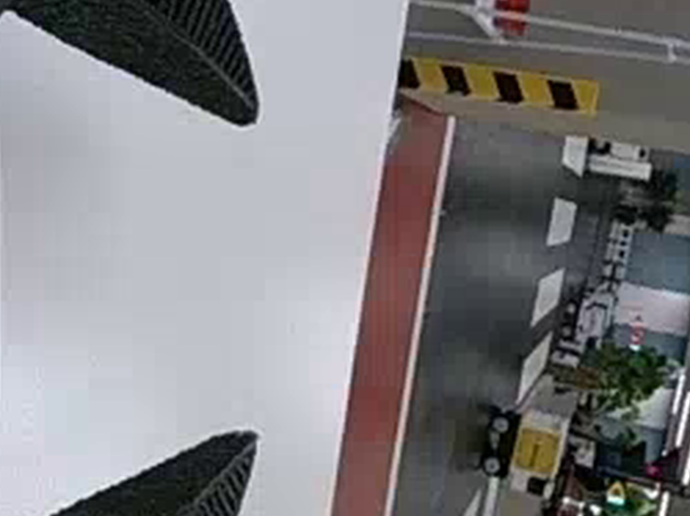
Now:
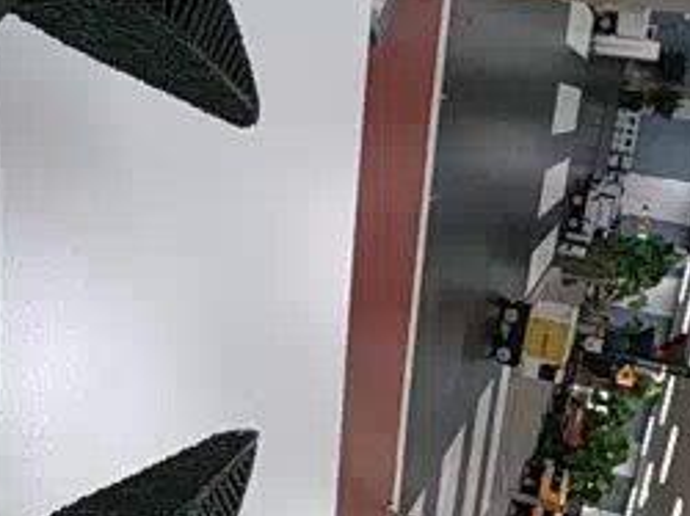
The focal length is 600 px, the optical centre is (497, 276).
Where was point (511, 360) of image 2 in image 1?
[500, 471]
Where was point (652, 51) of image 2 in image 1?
[644, 171]
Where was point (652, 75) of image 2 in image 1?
[645, 192]
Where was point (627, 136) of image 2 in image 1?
[621, 247]
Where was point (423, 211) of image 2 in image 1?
[418, 320]
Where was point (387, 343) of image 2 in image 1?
[373, 452]
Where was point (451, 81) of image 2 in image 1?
[451, 196]
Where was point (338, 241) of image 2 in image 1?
[336, 396]
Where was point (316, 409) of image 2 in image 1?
out of view
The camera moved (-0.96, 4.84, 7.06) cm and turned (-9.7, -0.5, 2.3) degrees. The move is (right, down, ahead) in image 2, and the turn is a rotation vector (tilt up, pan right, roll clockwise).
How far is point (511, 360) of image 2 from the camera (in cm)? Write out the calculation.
Same point in image 1: (500, 471)
Lens distortion: small
Without the rotation = (500, 471) rotated by (9.7, 0.5, -2.3) degrees = (511, 363)
Disparity in y = 363 - 360 = 3 px, too small to triangulate
Depth ≈ 558.8 cm
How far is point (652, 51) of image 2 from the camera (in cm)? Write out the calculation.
Same point in image 1: (644, 171)
Lens distortion: small
Without the rotation = (644, 171) rotated by (9.7, 0.5, -2.3) degrees = (650, 55)
Disparity in y = 55 - 51 = 4 px, too small to triangulate
Depth ≈ 822.5 cm
